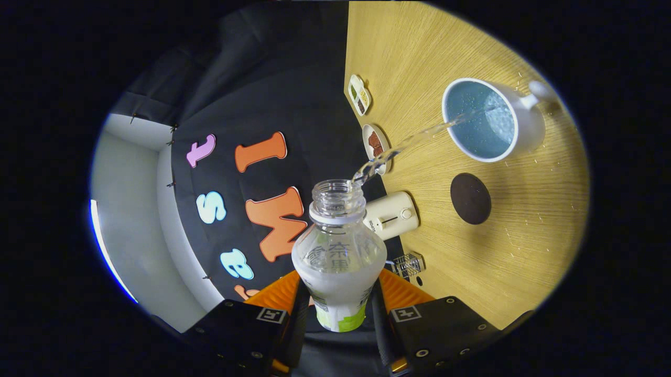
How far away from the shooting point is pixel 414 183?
15.97 inches

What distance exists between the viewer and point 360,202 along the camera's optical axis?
92mm

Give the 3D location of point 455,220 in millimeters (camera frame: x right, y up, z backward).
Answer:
(231, -57, -284)

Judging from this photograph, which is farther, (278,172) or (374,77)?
(278,172)

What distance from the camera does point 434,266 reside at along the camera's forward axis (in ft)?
1.299

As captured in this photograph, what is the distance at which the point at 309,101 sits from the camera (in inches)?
28.88

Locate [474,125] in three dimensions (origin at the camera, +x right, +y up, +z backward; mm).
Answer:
(134, 80, -118)

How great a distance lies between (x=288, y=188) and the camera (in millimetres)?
743

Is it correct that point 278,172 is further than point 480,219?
Yes

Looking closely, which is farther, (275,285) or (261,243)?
(261,243)

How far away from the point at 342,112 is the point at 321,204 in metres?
0.787

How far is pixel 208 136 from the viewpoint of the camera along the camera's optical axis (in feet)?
2.475

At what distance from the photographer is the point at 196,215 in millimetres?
754

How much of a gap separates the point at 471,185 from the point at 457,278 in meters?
0.264

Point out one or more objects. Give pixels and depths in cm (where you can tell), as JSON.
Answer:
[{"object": "knob", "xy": [407, 214], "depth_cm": 41.9}, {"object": "dark round coaster", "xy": [471, 198], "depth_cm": 22.8}, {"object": "light wooden table", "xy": [525, 262]}, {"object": "small divided tray", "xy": [359, 94], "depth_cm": 47.4}]

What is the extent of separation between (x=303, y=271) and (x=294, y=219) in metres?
0.674

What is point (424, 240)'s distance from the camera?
428 mm

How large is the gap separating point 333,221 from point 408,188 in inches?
16.22
